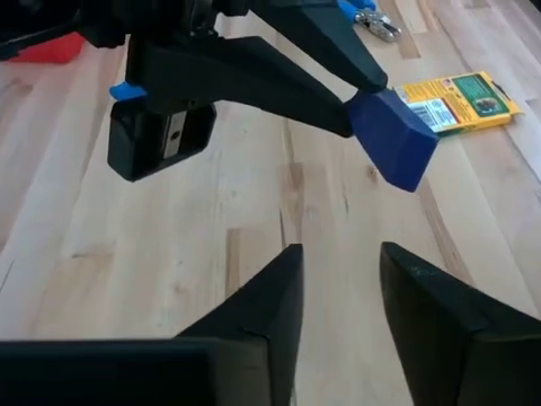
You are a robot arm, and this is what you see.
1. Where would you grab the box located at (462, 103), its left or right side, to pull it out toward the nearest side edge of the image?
right
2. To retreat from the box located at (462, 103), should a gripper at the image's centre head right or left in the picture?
left
